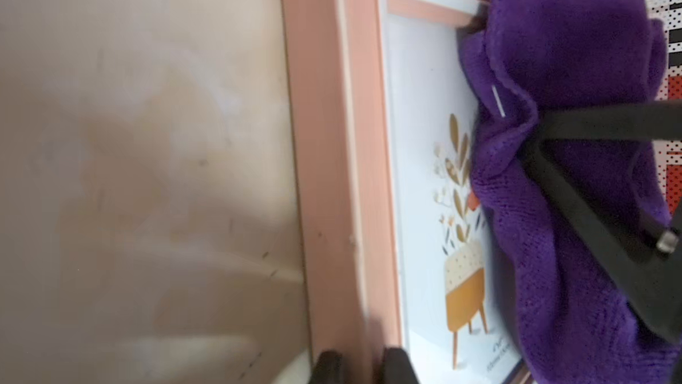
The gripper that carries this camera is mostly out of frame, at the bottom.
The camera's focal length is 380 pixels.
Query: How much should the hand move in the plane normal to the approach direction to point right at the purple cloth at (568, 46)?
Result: right by 82 millimeters, up by 55 millimeters
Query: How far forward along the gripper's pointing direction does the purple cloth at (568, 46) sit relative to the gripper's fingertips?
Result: 86 millimeters
